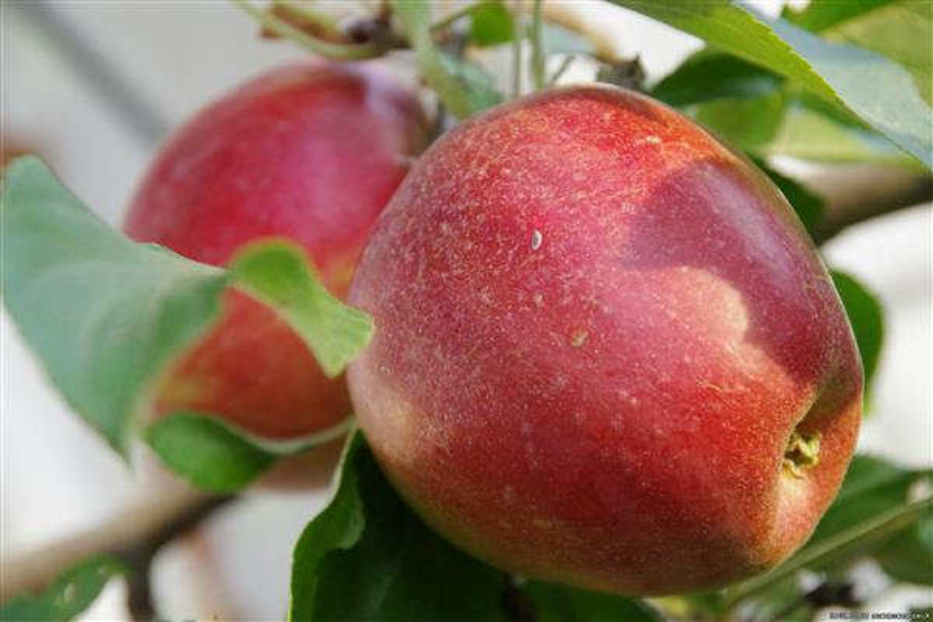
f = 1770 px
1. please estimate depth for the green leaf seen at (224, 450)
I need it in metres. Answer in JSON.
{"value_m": 0.302}
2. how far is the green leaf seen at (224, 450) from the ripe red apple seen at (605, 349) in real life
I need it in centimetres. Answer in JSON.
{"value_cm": 9.1}
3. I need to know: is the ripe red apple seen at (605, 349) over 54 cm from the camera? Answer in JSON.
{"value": false}
